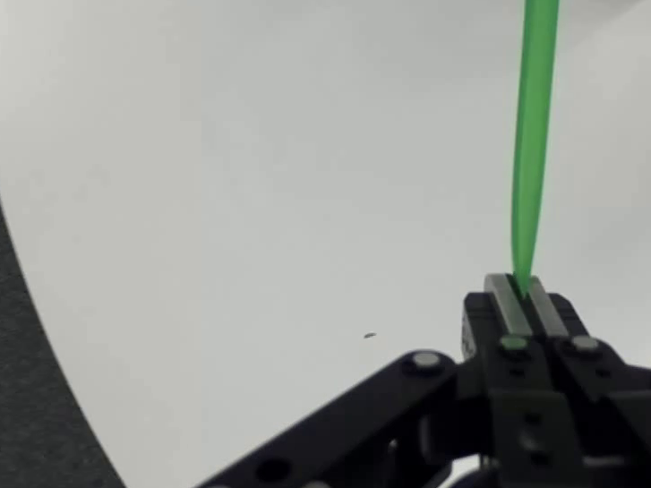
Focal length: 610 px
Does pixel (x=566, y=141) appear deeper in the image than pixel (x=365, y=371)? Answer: no
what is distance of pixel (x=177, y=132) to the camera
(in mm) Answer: 370
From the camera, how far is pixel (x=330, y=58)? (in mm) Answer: 328
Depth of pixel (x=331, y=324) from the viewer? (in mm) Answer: 372
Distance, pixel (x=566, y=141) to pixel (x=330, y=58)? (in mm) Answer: 131
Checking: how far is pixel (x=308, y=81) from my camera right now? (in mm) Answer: 336
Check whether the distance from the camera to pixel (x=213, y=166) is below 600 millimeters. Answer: yes
